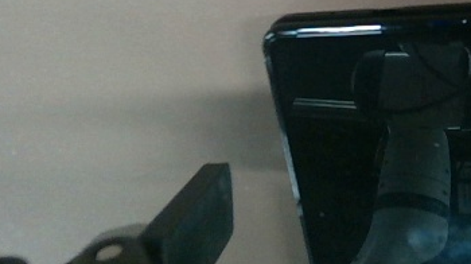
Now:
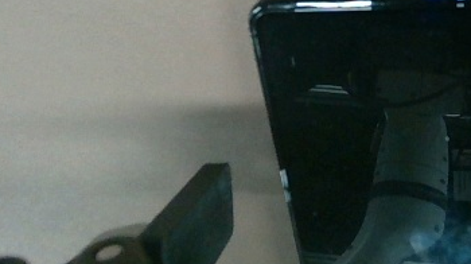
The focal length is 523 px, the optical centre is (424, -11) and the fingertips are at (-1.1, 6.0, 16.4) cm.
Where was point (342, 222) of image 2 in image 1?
[349, 223]
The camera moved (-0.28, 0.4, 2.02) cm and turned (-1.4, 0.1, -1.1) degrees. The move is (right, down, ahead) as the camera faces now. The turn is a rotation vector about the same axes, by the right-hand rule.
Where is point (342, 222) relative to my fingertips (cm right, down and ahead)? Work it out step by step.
In image 1: (349, 223)
Lens distortion: small
Corrected for the turn = (349, 223) rotated by (1.4, -0.1, 1.1) degrees = (345, 206)
Disparity in y = 206 − 222 = -16 px
Pixels from centre = 206 − (-11) = 217 px
Depth = (focal length × move down − pixels from centre × move ahead) / disparity = (523 × 0.4 − 217 × 2.02) / (-16) = (209.2 − 438.34) / (-16) = -229.14 / (-16) = 14.3 cm
Right of the camera = (x − centre x) × depth / focal length = (342 − 424) × 14.3 / 523 = -2.2 cm
Down from the camera = (y − centre y) × depth / focal length = (222 − (-11)) × 14.3 / 523 = 6.4 cm
From the fingertips = (right, down, depth) − fingertips = (-2.2, 6.4, 14.3) − (-1.1, 6.0, 16.4) = (-1.1, 0.4, -2.1) cm
Between the fingers? yes
